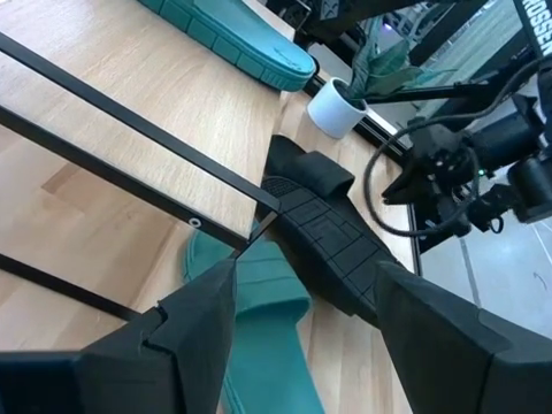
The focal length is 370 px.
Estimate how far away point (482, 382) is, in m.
0.060
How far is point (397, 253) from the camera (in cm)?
61.5
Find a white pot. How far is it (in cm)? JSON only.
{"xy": [334, 114], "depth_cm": 71.3}
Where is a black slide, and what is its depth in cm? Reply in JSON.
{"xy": [334, 248], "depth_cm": 42.5}
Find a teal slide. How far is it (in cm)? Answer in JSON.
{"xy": [267, 381], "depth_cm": 34.7}
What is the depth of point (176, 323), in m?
0.066
